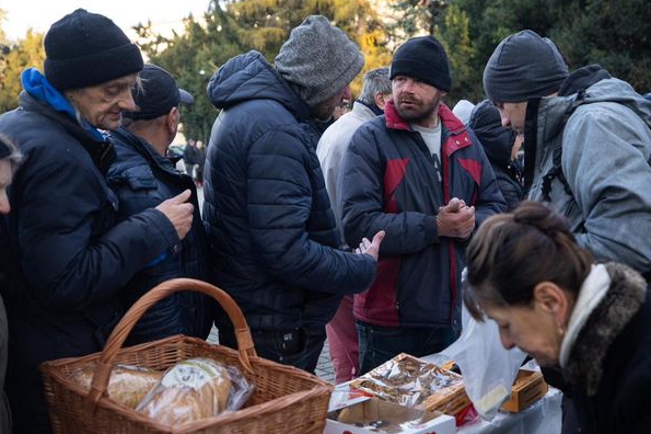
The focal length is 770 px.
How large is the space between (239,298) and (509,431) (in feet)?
3.47

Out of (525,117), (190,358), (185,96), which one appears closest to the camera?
(190,358)

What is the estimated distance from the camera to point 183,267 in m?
2.72

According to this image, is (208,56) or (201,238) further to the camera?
(208,56)

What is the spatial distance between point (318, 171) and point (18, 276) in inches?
44.1

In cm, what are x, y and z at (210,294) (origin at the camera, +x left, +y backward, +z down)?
(29, -196, 19)

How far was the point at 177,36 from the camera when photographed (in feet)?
130

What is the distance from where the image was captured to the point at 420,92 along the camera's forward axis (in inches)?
138

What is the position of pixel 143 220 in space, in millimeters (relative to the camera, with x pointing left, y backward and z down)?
(538, -2297, 11)

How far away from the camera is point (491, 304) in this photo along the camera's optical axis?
1.69m

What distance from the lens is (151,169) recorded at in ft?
8.89

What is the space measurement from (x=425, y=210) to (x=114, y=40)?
1.65 metres

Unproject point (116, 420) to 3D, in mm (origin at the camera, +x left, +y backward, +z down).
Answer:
(463, -1721, 450)

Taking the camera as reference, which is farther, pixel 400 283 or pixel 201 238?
pixel 400 283

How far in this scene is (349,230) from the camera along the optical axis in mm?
3464

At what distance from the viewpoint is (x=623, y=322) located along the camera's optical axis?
62.8 inches

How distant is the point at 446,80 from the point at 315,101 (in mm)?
902

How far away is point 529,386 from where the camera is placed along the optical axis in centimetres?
265

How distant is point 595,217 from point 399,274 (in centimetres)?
129

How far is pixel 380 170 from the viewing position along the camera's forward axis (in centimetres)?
348

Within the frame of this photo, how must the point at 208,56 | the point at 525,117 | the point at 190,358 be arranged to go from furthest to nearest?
the point at 208,56
the point at 525,117
the point at 190,358

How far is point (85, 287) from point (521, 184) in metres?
3.18

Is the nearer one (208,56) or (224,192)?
(224,192)
